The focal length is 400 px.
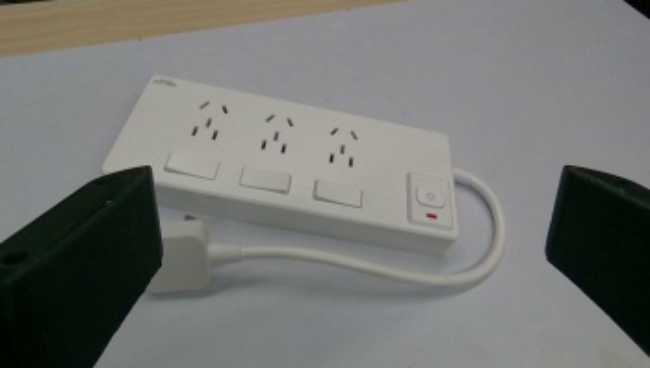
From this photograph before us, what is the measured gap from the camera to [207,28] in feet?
1.26

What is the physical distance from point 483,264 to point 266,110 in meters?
0.17

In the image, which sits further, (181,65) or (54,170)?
(181,65)

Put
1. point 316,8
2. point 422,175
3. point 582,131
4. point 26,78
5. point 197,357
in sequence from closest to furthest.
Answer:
point 197,357 < point 422,175 < point 26,78 < point 582,131 < point 316,8

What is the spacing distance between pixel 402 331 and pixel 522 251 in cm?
10.7

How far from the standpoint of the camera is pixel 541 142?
1.113 ft

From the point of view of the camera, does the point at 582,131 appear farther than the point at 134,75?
Yes

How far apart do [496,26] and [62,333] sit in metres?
0.48

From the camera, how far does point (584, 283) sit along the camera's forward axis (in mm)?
85

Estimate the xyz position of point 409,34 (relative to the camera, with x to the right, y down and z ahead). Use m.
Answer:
(0.085, -0.150, 0.399)

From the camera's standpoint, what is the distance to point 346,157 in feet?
0.86

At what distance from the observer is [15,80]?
283 millimetres

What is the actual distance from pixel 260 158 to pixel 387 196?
0.08m

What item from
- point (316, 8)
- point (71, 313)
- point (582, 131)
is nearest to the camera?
point (71, 313)

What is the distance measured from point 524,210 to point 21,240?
0.30 meters

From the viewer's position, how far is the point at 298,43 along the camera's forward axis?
0.36 meters

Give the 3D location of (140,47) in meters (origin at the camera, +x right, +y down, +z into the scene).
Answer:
(-0.150, -0.111, 0.325)

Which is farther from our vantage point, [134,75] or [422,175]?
[134,75]

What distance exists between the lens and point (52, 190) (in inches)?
9.47

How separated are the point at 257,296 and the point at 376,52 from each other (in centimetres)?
25.0

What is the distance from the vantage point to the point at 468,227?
0.28 m

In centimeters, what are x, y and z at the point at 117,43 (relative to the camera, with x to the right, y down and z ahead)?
(-16.7, -11.3, 32.2)

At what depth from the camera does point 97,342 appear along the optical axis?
6.9 centimetres
